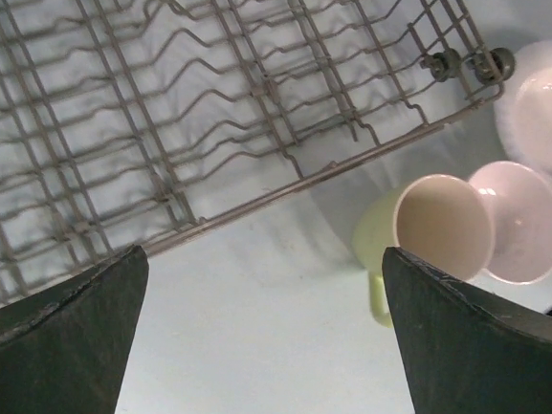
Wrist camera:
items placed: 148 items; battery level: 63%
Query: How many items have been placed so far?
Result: So far, 148 items have been placed.
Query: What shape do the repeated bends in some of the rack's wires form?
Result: A wavy zigzag pattern
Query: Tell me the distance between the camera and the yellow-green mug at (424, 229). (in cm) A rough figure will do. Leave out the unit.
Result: 35
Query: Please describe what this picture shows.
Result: A gripper is positioned above a pale surface on which a wire rack stands near a yellow-green mug and pale pinkish-white crockery.
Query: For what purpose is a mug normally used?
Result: A mug is normally used for drinking beverages such as tea or coffee.
